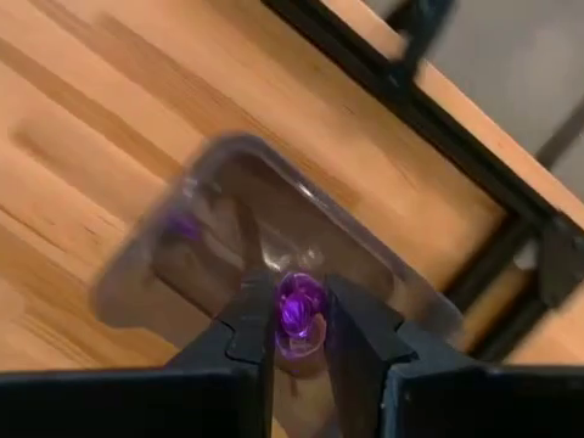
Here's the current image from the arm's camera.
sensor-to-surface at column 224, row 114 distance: 28 centimeters.
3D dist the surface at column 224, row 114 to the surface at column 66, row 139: 11 centimeters.
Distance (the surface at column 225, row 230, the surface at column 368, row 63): 16 centimeters.
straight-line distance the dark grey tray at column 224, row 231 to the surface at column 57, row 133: 14 centimeters.
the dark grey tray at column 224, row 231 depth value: 30 centimeters.
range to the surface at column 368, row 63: 27 centimeters.
